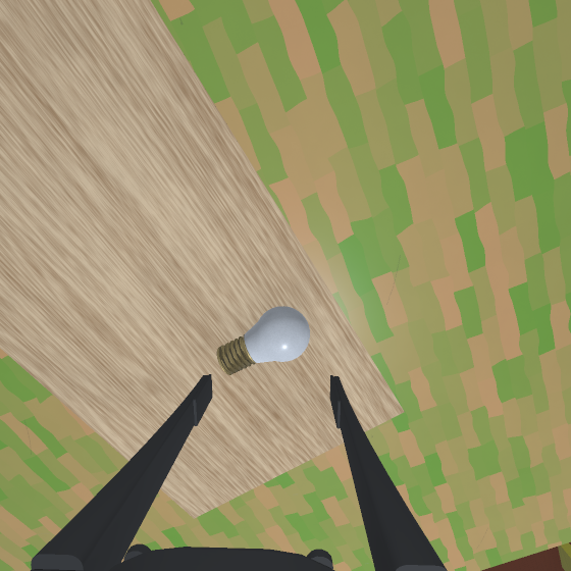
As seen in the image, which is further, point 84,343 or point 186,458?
point 186,458

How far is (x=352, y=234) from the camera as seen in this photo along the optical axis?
22.7cm

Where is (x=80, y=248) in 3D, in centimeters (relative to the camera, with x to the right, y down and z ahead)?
(-16.2, -2.9, 22.1)

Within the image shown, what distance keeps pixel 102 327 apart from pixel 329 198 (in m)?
0.221

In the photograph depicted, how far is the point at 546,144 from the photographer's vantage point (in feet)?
0.696

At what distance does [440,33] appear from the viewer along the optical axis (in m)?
0.187

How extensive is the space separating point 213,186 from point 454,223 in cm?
19.3

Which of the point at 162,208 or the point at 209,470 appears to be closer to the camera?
the point at 162,208

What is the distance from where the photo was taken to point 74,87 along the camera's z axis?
0.615ft

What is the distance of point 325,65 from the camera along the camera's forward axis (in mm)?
190

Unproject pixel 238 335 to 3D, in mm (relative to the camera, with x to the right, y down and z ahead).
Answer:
(-42, 45, 252)

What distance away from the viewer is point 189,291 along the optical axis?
23.6cm

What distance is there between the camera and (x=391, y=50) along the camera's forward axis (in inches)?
7.44

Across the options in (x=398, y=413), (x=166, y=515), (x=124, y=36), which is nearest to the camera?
(x=124, y=36)

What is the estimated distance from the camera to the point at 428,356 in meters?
0.268

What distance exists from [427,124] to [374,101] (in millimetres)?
43

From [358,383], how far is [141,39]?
31.7 centimetres
